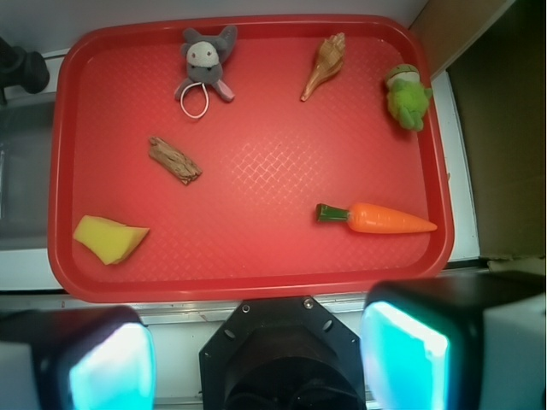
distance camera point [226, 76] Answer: That's 0.311 m.
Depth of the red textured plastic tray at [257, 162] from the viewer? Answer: That's 0.304 m.
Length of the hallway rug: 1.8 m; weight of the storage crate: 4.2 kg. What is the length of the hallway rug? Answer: The hallway rug is 1.8 m long.
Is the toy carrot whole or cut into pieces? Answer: Whole
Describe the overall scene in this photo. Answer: A red tray holds a handful of small, spread-out items: a grey plush animal, a spiral shell, a green plush toy, an orange carrot, a yellow wedge-like piece and a short brown stick-like piece. Dark gripper parts with bright bluish glowing areas show along the bottom edge. Part of a grey basin is visible at the left, and a brown panel is at the right.
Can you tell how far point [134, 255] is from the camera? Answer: Its depth is about 0.296 m.
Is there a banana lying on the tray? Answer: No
